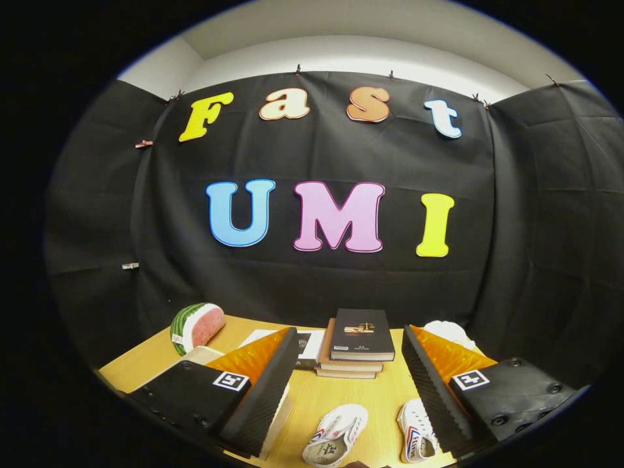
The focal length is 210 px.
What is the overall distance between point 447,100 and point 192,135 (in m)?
1.41

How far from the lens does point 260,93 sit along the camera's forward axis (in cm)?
85.2

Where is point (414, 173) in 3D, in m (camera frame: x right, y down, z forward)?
(0.435, -0.311, 0.823)

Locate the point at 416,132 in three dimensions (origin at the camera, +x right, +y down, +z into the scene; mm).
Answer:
(463, -564, 817)

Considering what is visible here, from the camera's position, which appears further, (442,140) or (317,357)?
(442,140)

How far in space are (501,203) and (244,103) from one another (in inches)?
56.89

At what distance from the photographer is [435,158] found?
813 mm

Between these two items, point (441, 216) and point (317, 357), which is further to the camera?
point (441, 216)

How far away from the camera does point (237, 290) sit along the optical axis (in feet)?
3.00

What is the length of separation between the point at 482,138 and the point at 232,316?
5.430 ft

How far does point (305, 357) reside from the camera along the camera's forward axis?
0.47 meters

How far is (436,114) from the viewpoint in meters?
0.81

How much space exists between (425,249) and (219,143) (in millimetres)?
1118

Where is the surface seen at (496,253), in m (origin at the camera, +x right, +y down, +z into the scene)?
(0.891, 0.105, 0.753)

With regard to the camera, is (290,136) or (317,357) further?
(290,136)

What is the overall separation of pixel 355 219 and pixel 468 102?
113.4cm

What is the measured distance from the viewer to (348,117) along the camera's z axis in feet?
2.76

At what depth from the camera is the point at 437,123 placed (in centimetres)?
80.7

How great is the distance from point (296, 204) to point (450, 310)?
3.077 feet

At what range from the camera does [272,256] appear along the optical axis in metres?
0.90

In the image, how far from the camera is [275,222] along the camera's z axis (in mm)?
885
